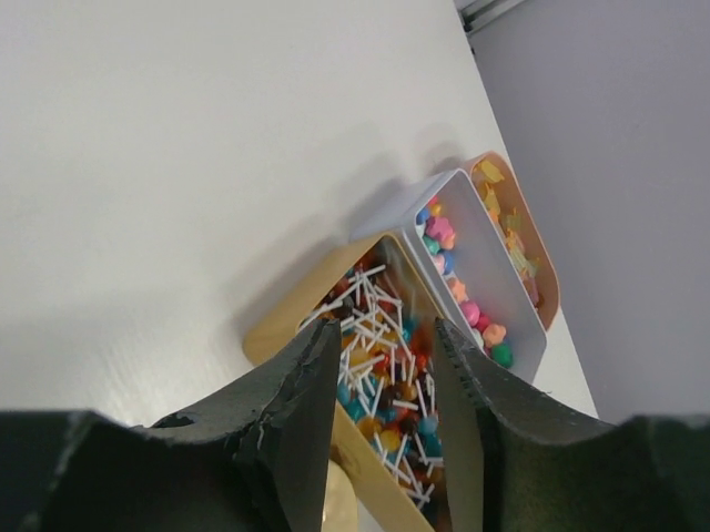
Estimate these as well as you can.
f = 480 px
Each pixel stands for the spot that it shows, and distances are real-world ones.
spatial distance the spot at pixel [678, 194] to the spot at pixel [546, 366] ... 26.9cm
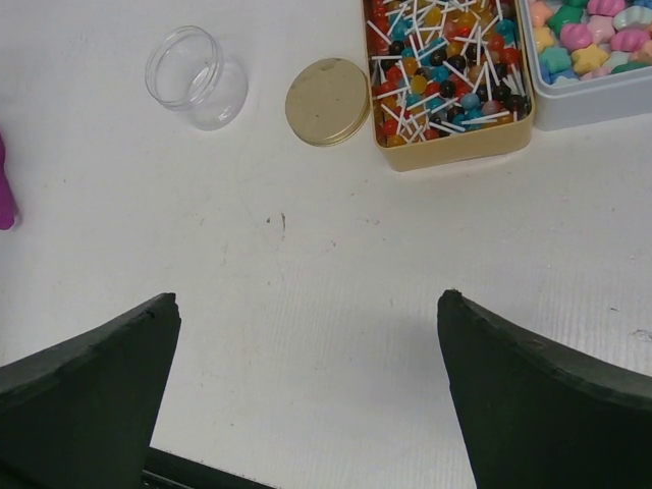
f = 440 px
spatial distance the spot at pixel [495, 398] to the spot at pixel [283, 128] ... 37.0cm
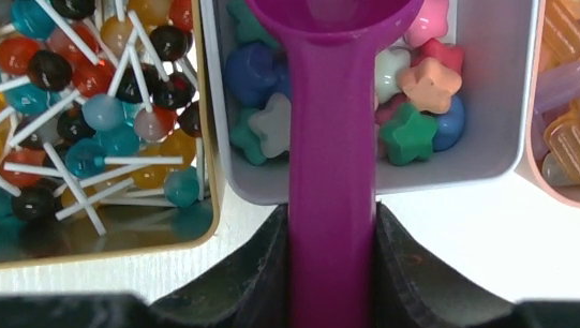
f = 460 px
spatial distance the spot at pixel [566, 318] to the spot at pixel [241, 75] ... 15.0cm
